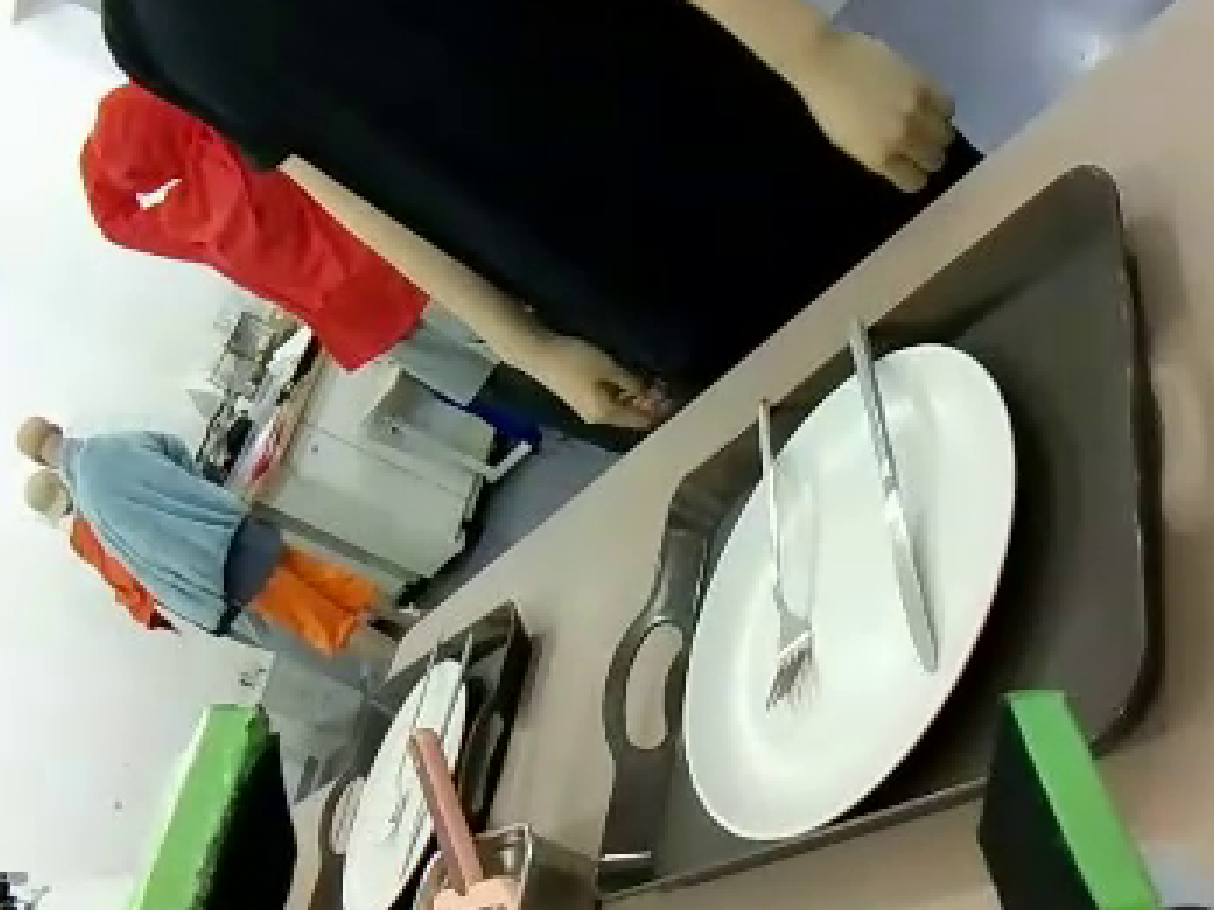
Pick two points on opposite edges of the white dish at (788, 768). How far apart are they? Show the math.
True size ≈ 25.3 cm
Edges: (732, 830), (968, 358)
Size in the image = √((968 - 732)² + (830 - 358)²) = 528 px
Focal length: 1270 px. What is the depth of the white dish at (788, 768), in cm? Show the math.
Distance from the camera = focal length × true size / size in the image = 1270 × 25.3 / 528 = 60.9 cm
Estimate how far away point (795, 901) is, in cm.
55.1
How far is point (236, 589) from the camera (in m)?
3.91
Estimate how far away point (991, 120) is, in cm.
260.1
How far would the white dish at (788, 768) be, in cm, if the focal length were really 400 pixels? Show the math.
Distance from the camera = focal length × true size / size in the image = 400 × 25.3 / 528 = 19.2 cm
